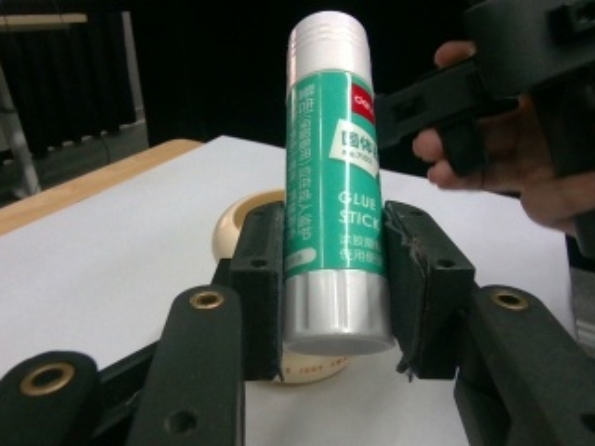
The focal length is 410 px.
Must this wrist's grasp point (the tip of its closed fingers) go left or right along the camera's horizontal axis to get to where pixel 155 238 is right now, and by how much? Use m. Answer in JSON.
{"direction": "left", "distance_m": 0.150}

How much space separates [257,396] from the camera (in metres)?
0.251

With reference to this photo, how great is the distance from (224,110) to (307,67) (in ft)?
4.490

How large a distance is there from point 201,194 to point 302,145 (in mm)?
410

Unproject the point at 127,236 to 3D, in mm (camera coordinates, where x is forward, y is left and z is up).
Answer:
(401, 169, -14)

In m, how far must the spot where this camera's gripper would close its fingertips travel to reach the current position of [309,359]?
0.147

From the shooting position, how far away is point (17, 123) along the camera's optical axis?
1540 mm

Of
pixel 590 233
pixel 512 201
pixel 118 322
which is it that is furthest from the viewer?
pixel 512 201

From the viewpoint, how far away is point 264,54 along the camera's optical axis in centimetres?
125.8

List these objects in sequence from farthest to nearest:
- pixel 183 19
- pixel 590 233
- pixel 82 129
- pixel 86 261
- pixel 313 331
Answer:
pixel 82 129 > pixel 183 19 > pixel 86 261 > pixel 590 233 > pixel 313 331

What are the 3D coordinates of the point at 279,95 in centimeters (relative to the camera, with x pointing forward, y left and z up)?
(129.0, 5.6, 40.7)

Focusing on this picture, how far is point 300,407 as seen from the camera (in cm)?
24.5

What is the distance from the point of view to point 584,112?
0.178m

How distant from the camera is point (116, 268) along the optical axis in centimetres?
35.7

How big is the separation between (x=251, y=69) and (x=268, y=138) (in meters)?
0.224

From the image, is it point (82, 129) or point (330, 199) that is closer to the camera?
point (330, 199)

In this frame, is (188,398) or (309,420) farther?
(309,420)

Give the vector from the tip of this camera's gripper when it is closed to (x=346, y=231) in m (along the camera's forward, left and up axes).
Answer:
(-0.031, -0.001, 0.006)

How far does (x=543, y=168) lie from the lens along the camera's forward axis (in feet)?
0.670

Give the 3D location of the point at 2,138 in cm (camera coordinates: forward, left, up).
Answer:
(156.8, 115.8, 33.2)

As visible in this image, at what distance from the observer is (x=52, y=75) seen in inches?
79.19

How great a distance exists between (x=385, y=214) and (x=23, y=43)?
7.626ft

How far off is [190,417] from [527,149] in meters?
0.222

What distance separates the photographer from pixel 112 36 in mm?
2234

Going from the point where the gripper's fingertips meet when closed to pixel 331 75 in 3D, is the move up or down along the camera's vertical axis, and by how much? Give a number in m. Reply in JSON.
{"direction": "up", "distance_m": 0.046}

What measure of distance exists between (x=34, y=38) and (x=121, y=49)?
50.5cm

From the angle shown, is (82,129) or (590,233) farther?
(82,129)
